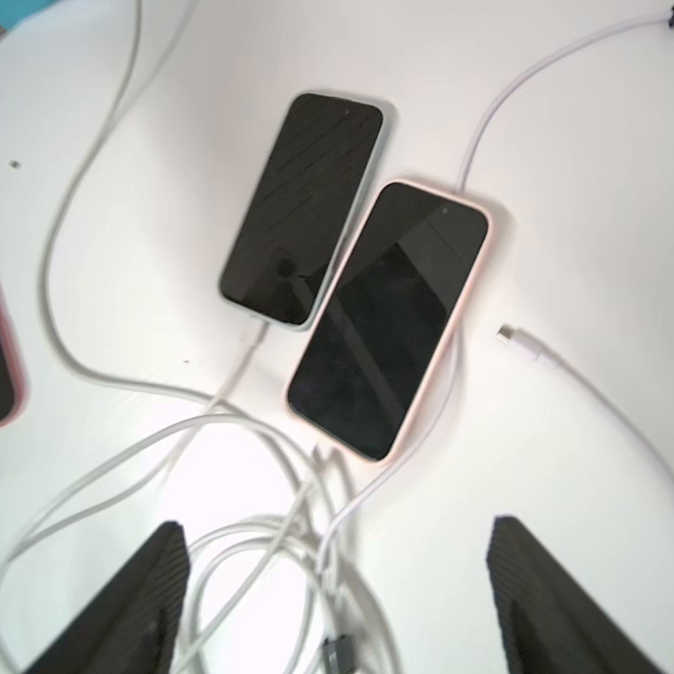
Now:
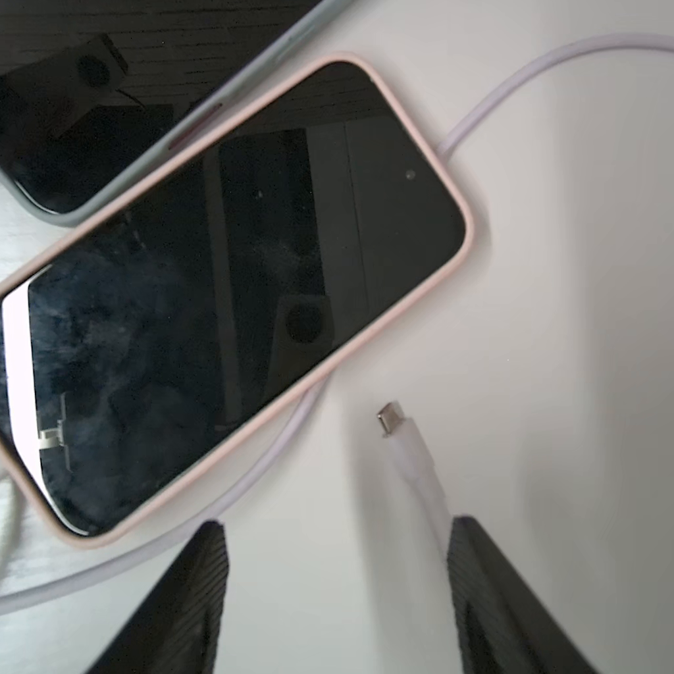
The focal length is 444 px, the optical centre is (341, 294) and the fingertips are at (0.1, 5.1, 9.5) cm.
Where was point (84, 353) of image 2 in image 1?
[340, 375]
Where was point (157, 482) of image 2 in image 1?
[400, 417]
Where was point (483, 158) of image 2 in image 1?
[482, 178]
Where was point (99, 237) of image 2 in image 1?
[322, 324]
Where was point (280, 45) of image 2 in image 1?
[357, 197]
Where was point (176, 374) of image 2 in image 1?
[382, 363]
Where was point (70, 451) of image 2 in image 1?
[354, 423]
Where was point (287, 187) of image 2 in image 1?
[390, 253]
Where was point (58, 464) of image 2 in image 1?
[351, 431]
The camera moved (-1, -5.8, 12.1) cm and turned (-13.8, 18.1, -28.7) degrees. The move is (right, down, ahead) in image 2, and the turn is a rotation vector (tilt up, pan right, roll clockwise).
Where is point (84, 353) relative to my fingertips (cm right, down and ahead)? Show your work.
Same point in image 1: (340, 375)
Lens distortion: small
With the camera's turn undone = (340, 375) rotated by (13.8, -18.1, 28.7) degrees = (187, 225)
Parallax in y = 225 - 353 = -128 px
Pixels from centre = 225 - 294 = -69 px
Depth = (focal length · move down - pixels from centre · move ahead) / parallax = (444 · (-5.8) - (-69) · 12.1) / (-128) = (-2575.2 - (-834.9)) / (-128) = -1740.3 / (-128) = 13.6 cm
Right of the camera = (x - centre x) · depth / focal length = (84 - 341) · 13.6 / 444 = -7.9 cm
Down from the camera = (y - centre y) · depth / focal length = (353 - 294) · 13.6 / 444 = 1.8 cm
Offset = (right, down, depth) - fingertips = (-7.9, 1.8, 13.6) - (0.1, 5.1, 9.5) = (-8.0, -3.3, 4.1) cm
Would the fingertips close on that exact spot? no
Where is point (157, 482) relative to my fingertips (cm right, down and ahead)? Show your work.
Same point in image 1: (400, 417)
Lens distortion: small
With the camera's turn undone = (400, 417) rotated by (13.8, -18.1, 28.7) degrees = (224, 290)
Parallax in y = 290 - 482 = -192 px
Pixels from centre = 290 - 294 = -4 px
Depth = (focal length · move down - pixels from centre · move ahead) / parallax = (444 · (-5.8) - (-4) · 12.1) / (-192) = (-2575.2 - (-48.4)) / (-192) = -2526.8 / (-192) = 13.2 cm
Right of the camera ≈ -5.5 cm
Down from the camera ≈ 5.2 cm
Offset = (right, down, depth) - fingertips = (-5.5, 5.2, 13.2) - (0.1, 5.1, 9.5) = (-5.6, 0.1, 3.7) cm
Would the fingertips close on that exact spot? no
